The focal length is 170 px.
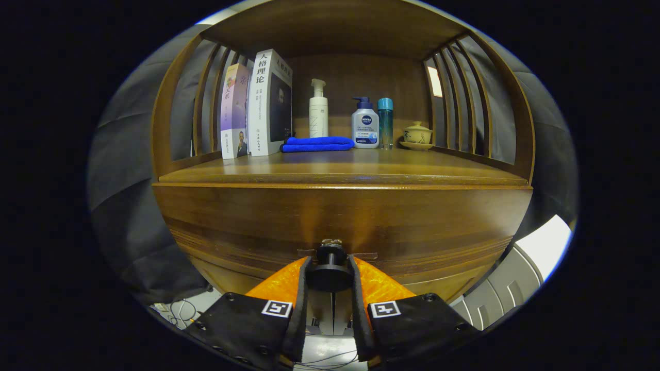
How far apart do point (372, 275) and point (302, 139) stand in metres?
0.28

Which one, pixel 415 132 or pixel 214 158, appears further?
pixel 415 132

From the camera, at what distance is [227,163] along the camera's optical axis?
0.691 ft

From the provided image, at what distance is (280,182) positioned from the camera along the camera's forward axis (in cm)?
13.1

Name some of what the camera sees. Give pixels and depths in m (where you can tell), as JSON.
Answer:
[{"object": "countertop", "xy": [340, 167]}, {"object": "dark wooden cabinet", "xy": [340, 216], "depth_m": 0.132}]

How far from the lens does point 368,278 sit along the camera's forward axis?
0.10 meters

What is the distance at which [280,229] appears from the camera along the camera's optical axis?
0.462 ft

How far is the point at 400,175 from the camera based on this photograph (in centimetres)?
12.3

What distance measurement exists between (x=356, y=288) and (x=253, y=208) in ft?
0.36

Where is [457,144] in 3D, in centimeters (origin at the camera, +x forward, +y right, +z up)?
(29.2, 27.6, 12.3)

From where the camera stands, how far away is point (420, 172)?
13.3 cm

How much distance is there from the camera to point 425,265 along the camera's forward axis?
0.15 metres

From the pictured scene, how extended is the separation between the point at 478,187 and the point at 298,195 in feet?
0.54

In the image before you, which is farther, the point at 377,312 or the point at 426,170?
the point at 426,170

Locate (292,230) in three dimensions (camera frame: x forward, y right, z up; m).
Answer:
(0.140, -0.036, -0.037)

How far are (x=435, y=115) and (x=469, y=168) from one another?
1.047 ft

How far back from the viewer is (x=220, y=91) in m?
0.24

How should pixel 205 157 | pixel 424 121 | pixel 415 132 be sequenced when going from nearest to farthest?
pixel 205 157 → pixel 415 132 → pixel 424 121
